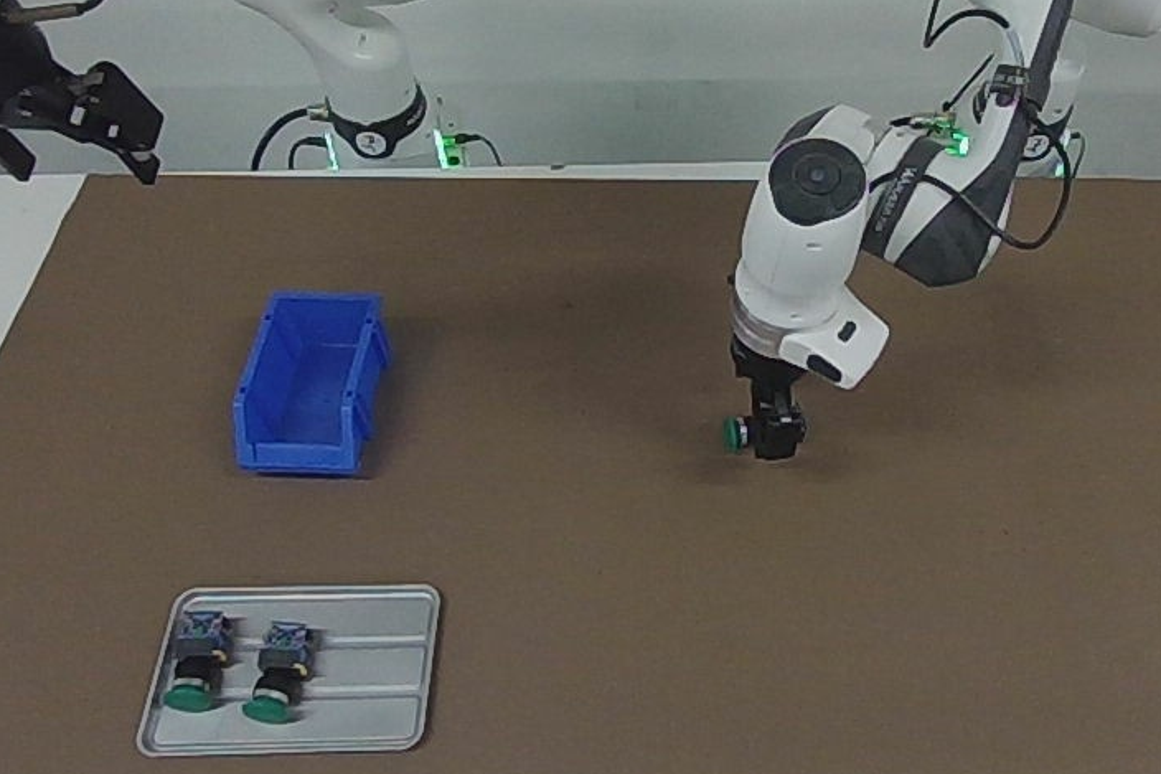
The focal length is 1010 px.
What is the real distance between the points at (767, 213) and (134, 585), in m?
0.675
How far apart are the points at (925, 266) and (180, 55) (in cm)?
154.8
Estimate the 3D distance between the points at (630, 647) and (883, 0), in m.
1.300
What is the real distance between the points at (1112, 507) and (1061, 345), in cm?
19.8
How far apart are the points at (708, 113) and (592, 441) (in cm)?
109.2
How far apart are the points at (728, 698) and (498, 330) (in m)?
0.468
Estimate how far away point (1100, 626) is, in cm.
92.0
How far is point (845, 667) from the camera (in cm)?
89.5
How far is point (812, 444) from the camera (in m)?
1.024
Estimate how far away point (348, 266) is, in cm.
116.0
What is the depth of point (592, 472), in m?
1.005
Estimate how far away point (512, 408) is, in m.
1.048
